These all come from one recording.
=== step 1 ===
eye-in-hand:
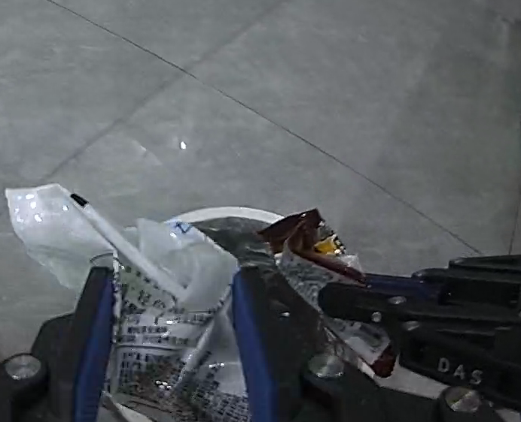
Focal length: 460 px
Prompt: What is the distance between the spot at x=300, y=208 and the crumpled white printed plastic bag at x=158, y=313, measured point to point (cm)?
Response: 68.9 cm

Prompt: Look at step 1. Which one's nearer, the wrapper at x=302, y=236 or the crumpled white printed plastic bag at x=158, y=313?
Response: the crumpled white printed plastic bag

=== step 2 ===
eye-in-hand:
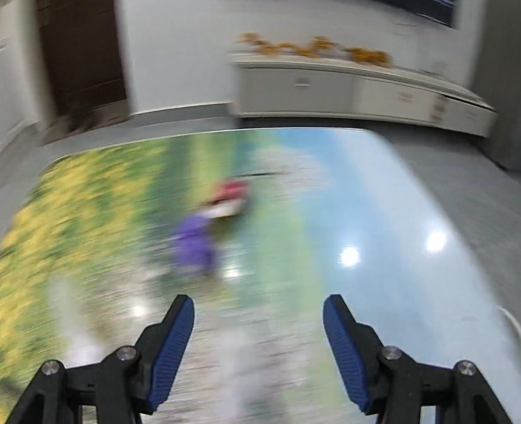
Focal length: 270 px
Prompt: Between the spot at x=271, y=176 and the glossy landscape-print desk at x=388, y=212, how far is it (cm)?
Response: 14.7 cm

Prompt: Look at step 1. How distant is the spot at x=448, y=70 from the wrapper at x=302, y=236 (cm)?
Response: 118.2 cm

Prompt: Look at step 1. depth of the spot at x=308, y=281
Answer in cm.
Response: 23.8 cm

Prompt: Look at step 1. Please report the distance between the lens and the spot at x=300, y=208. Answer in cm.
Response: 81.3 cm

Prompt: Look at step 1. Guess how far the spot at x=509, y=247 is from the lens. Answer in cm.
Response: 87.8 cm

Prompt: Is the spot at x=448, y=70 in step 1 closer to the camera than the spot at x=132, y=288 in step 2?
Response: no

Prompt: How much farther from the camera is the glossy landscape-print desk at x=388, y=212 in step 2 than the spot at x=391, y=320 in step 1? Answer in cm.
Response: 9.7 cm

